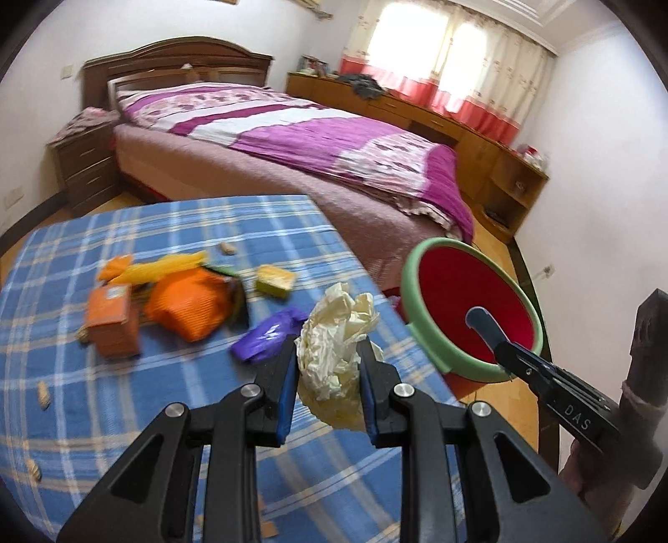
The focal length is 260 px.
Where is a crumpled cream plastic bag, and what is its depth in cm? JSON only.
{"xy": [334, 334], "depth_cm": 10.7}
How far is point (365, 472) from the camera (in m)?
0.161
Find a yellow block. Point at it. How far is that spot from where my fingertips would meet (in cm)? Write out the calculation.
Where the fingertips would meet: pixel (330, 343), depth: about 13.1 cm
Yellow block: pixel (276, 280), depth: about 26.8 cm
Forward = object depth - fingertip depth = 26.8 - 13.1 = 13.7 cm
Right of the fingertips: about -5.8 cm
Down from the fingertips: about -3.0 cm
Straight-line distance = sqrt(forward^2 + right^2 + down^2) = sqrt(13.7^2 + (-5.8)^2 + (-3.0)^2) = 15.2 cm
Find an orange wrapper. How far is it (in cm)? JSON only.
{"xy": [188, 305], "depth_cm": 19.4}
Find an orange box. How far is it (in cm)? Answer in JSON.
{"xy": [113, 322], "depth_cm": 14.3}
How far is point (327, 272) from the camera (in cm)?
32.4
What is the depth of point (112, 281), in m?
0.195
